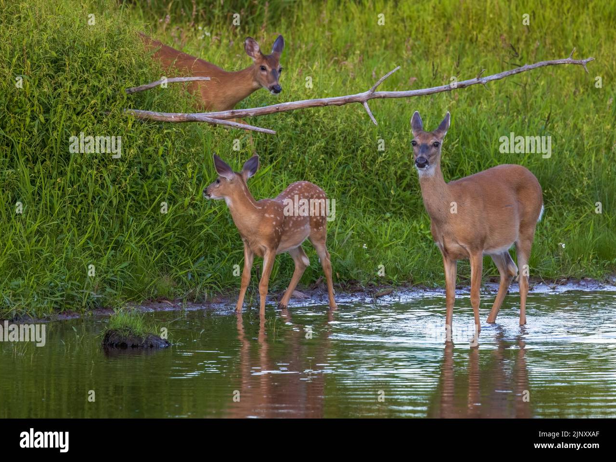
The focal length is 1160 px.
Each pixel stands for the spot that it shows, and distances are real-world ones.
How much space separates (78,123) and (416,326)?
3715 millimetres

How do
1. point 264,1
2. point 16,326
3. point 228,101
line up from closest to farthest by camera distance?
1. point 16,326
2. point 228,101
3. point 264,1

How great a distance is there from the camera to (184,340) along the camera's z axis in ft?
28.0

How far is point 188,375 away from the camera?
7247mm

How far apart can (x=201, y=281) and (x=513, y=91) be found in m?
6.44

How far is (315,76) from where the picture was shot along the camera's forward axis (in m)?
14.4

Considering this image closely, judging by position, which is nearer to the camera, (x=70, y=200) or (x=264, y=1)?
(x=70, y=200)

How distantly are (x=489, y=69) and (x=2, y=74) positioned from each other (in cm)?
736

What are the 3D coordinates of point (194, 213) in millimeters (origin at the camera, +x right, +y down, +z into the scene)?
(-1054, -161, 10798)

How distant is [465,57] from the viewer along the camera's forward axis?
16247 mm

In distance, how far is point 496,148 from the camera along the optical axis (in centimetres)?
1321

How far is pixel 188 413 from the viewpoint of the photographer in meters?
6.24

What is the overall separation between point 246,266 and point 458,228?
209 cm

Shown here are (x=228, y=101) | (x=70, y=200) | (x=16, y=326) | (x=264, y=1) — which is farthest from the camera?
(x=264, y=1)

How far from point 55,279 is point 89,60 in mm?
2366

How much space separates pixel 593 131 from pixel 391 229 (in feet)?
12.0

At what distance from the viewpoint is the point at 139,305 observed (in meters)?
9.93

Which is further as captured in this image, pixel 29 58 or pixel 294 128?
pixel 294 128

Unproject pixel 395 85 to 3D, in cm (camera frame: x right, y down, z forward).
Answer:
(114, -190, 1521)

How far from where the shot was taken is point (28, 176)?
10.4 metres

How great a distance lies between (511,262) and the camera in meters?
10.0

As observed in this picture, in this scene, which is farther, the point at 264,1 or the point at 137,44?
the point at 264,1

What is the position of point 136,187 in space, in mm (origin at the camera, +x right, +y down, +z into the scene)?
(-1577, -404, 10697)
